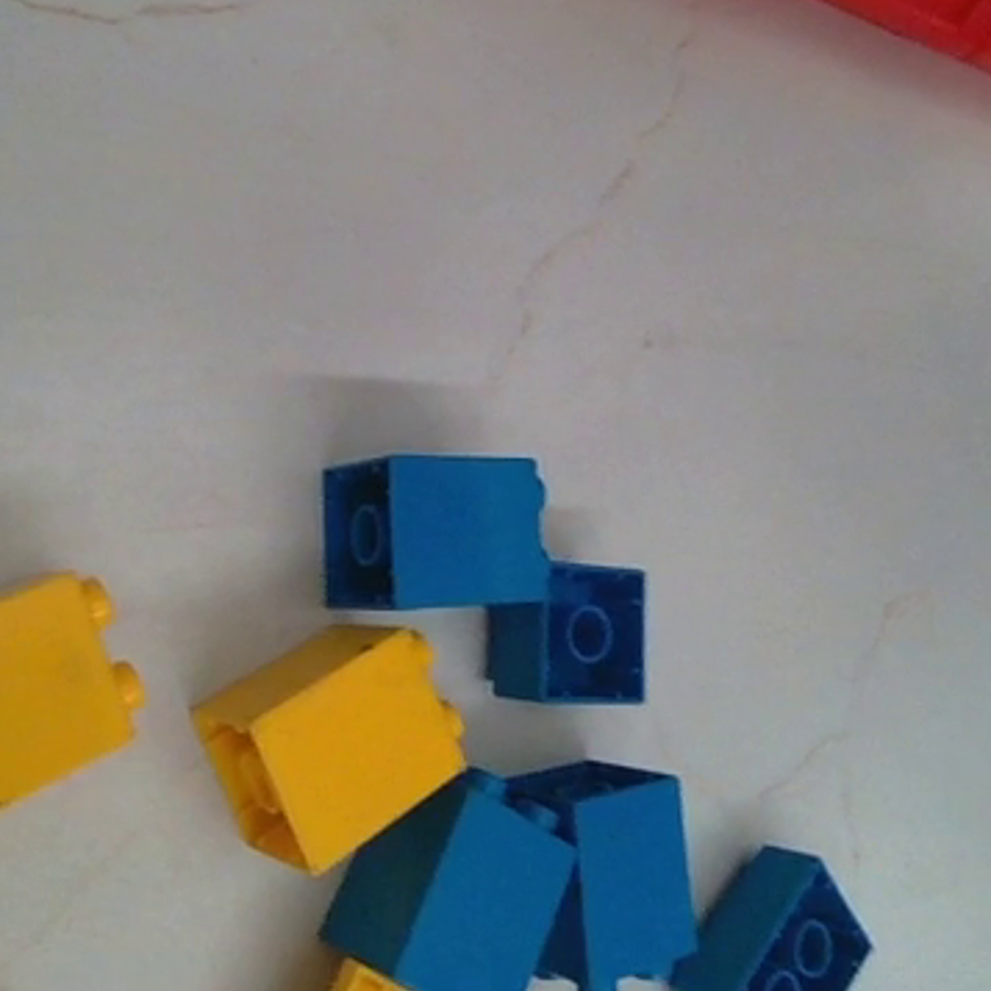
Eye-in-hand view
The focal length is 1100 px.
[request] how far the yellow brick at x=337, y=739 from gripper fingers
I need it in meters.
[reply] 0.122
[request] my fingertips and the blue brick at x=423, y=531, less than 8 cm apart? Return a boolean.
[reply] false
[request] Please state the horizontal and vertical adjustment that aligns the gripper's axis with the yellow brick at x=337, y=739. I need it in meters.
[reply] left 0.022, then down 0.084
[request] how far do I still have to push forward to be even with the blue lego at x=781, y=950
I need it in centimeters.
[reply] 11.3
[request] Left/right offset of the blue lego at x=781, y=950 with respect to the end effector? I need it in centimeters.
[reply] right 8.4
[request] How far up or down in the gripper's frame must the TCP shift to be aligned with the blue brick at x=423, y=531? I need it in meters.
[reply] down 0.060
